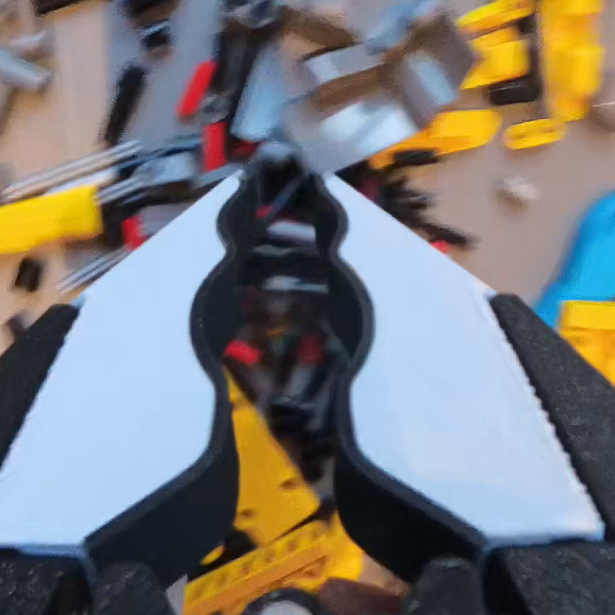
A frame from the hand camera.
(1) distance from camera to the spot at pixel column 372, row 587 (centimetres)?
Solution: Roughly 21.5 centimetres.
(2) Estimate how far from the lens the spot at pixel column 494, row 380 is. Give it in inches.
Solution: Roughly 3.3 inches.
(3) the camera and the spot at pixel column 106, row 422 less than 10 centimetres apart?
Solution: Yes.
